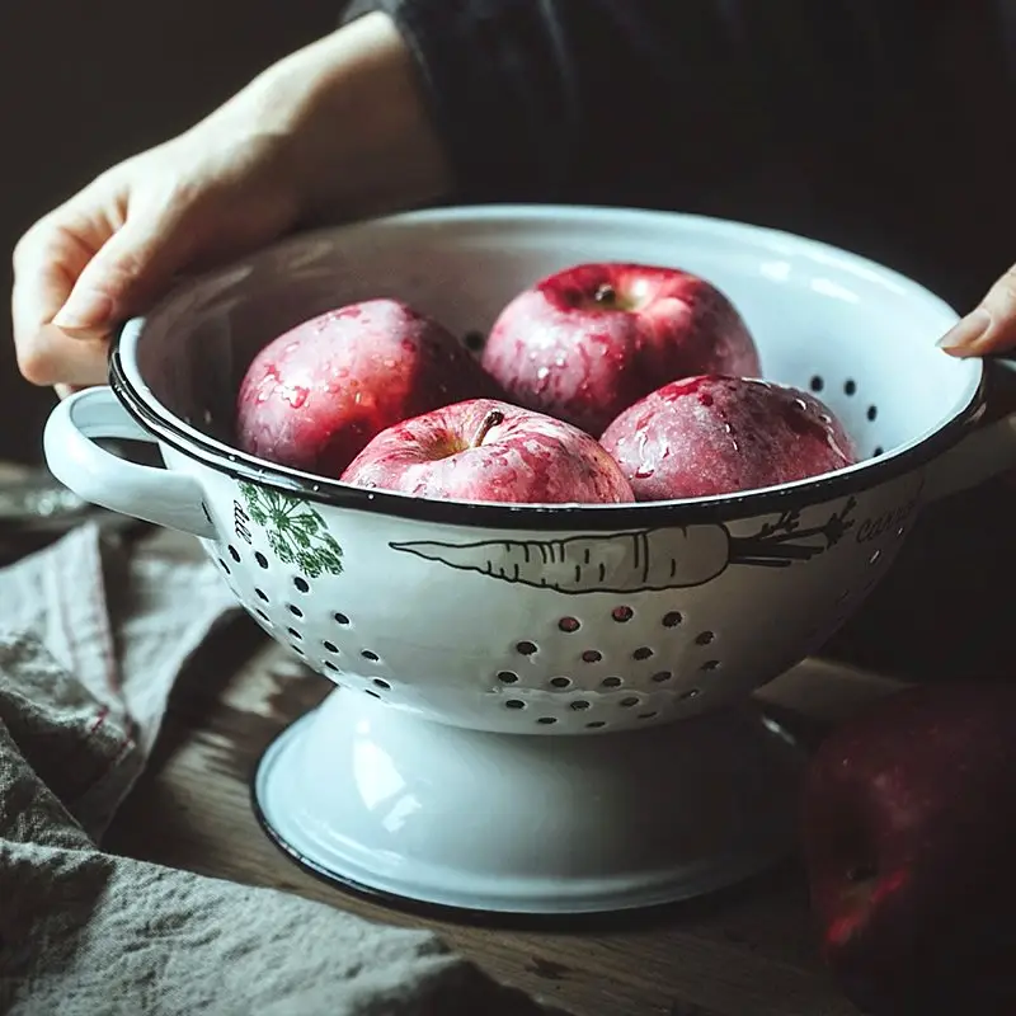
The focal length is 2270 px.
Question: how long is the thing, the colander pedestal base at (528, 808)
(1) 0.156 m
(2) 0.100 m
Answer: 1

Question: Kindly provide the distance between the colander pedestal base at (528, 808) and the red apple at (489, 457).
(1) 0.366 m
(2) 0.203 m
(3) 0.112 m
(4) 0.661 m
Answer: 3

